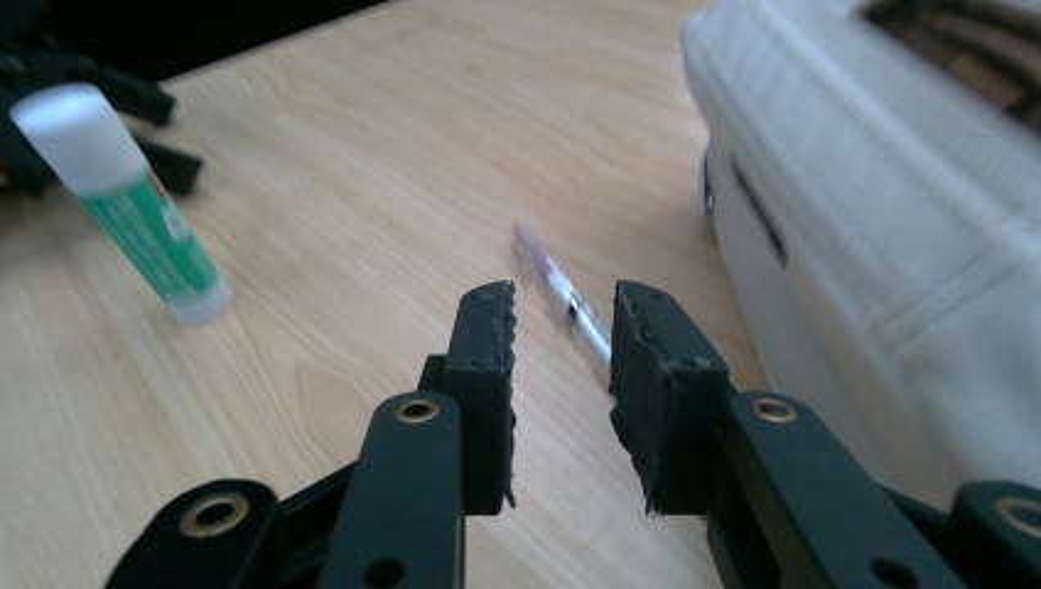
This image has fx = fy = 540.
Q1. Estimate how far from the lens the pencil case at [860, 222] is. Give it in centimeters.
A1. Looks like 10.4 centimeters.

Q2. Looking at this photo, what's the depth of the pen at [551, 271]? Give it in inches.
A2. I'd estimate 9.1 inches.

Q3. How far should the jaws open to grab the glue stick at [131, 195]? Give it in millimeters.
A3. I'd say 25 millimeters.

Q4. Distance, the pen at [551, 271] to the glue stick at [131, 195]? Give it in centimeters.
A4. Best guess: 15.8 centimeters.

